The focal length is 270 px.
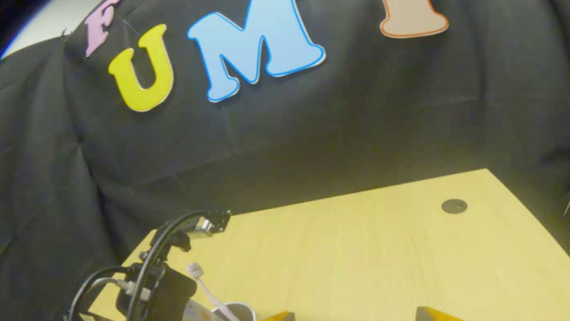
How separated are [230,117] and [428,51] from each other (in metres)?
0.527

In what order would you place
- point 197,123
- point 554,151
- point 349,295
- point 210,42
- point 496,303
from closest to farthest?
point 496,303 → point 349,295 → point 554,151 → point 210,42 → point 197,123

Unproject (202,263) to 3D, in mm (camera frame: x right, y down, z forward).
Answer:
(-218, 275, 584)

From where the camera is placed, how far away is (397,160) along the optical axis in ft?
1.915

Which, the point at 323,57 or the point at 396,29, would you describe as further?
the point at 323,57

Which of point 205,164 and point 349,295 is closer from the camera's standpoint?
point 349,295

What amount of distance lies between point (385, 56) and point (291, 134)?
12.28 inches

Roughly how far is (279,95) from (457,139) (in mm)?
439

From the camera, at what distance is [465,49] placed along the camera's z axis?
0.418 m

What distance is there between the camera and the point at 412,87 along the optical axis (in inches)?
19.85

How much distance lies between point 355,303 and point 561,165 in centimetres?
64.0

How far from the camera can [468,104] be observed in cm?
46.4

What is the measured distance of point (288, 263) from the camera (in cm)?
47.6

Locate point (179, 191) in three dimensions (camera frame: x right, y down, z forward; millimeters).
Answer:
(-391, 110, 896)

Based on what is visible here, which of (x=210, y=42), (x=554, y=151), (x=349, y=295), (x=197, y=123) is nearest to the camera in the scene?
(x=349, y=295)

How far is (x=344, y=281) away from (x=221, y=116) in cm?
57.6

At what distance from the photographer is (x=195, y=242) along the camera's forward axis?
0.708 meters

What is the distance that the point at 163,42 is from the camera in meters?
0.697

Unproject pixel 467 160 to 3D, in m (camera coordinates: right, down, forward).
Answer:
(0.429, -0.016, 0.514)

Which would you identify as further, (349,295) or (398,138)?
(398,138)

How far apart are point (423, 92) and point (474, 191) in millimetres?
276

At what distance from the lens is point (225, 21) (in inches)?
23.71

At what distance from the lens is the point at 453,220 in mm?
402
